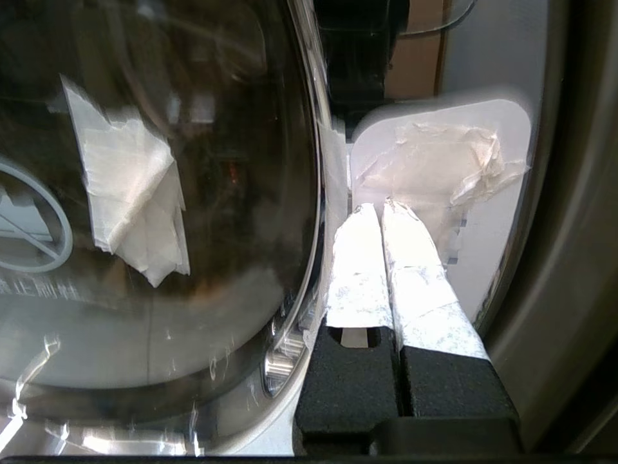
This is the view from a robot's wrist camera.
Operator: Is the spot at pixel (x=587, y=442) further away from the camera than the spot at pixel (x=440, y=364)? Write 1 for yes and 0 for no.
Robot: 1
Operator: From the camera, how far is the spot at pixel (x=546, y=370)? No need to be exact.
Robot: 21 centimetres
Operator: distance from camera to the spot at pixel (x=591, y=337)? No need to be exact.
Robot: 19 centimetres
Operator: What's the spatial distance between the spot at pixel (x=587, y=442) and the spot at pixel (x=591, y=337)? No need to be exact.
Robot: 8 centimetres
